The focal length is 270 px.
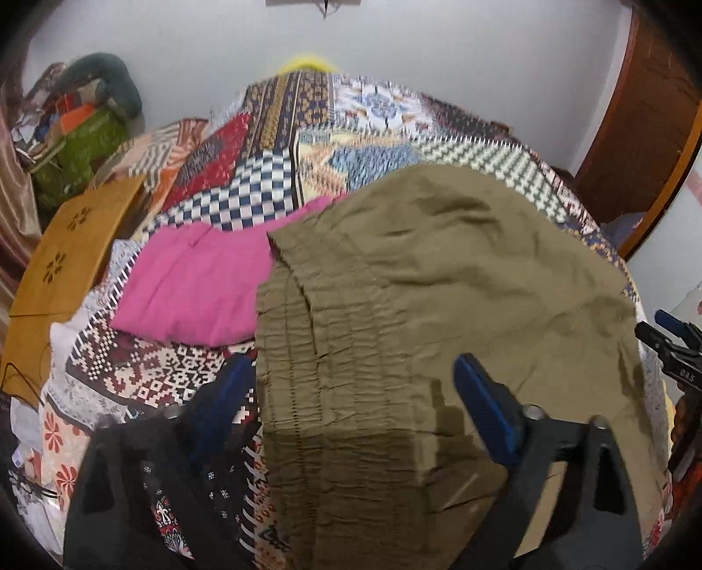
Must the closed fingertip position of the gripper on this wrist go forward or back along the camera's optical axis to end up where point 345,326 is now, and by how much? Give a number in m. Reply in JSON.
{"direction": "forward", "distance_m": 0.020}

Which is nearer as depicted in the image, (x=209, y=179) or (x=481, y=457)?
(x=481, y=457)

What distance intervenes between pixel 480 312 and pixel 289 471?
0.152m

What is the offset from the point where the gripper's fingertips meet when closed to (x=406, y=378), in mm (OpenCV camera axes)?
(30, 18, 8)

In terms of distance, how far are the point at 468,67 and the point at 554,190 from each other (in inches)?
47.54

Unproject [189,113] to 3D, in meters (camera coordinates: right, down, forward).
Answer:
(-0.836, -0.866, 0.995)

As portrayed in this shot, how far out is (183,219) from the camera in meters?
0.310

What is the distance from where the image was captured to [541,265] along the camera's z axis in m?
0.202

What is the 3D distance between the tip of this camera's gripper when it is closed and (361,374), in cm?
1.8

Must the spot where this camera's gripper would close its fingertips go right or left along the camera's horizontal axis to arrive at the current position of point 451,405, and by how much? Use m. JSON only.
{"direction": "right", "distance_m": 0.054}

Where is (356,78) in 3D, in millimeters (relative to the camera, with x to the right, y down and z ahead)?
(10, -461, 484)

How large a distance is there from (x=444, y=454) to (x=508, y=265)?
155 millimetres

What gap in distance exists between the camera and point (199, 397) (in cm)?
7.0

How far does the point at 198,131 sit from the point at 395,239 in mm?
725

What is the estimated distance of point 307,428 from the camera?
124 mm

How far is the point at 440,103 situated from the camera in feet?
1.604

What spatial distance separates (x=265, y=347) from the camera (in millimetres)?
148

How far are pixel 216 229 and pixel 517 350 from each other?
340 mm

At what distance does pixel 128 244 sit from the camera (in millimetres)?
241

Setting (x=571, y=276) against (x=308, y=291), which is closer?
(x=308, y=291)

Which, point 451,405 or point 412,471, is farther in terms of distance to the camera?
point 451,405

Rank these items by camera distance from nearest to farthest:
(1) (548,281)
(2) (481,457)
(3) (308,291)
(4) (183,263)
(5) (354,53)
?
(2) (481,457), (3) (308,291), (1) (548,281), (4) (183,263), (5) (354,53)

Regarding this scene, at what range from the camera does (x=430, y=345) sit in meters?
0.152

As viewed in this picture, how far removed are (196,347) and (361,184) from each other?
24.9 centimetres

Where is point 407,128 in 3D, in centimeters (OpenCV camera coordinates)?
(10.1, -28.0, 42.6)

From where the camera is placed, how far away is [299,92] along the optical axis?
1.372 ft

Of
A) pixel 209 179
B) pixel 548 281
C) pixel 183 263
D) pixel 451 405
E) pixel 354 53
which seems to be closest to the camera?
pixel 451 405
